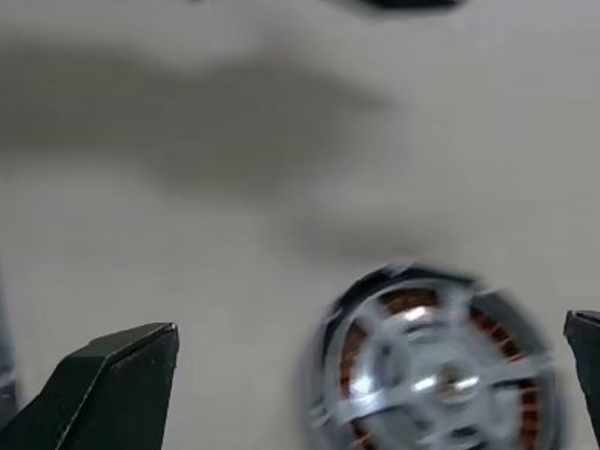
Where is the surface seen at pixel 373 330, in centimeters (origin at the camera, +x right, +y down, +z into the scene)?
(2.5, 3.6, 20.3)

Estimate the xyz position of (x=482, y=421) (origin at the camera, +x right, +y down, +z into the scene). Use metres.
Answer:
(0.058, 0.063, 0.188)

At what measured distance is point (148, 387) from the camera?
88mm

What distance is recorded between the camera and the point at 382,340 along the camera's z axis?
201 millimetres

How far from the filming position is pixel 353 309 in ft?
0.682

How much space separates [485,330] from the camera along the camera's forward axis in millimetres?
206

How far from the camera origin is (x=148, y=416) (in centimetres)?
8.7

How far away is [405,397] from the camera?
19.1 cm

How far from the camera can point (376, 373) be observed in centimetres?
19.5

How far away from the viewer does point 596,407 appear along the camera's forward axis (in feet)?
0.302

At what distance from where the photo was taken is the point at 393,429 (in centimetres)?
18.6
